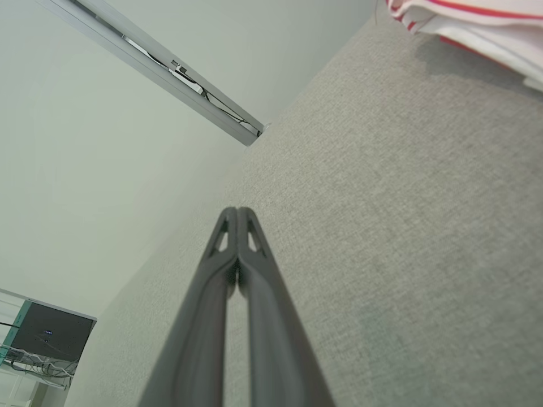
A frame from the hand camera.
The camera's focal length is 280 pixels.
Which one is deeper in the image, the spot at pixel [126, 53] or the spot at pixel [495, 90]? the spot at pixel [126, 53]
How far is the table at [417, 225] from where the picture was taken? 15.4 cm
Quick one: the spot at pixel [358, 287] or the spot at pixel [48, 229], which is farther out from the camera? the spot at pixel [48, 229]
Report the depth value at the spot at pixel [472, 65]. 17.6 cm
